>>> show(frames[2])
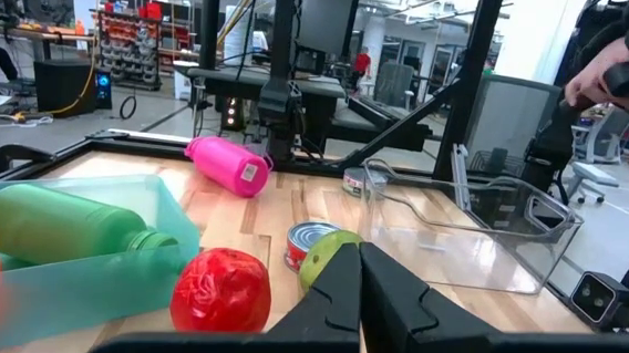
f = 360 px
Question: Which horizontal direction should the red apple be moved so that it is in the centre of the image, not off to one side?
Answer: right

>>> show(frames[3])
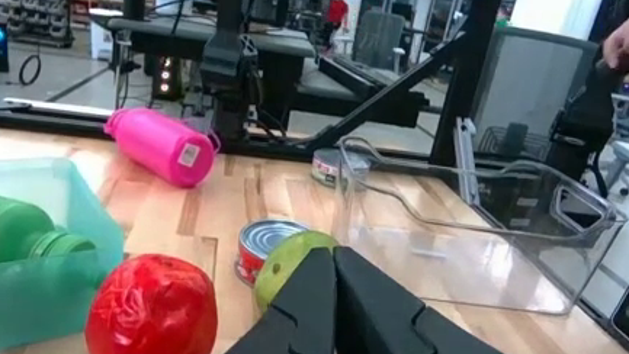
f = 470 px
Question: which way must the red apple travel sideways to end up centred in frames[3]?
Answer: right

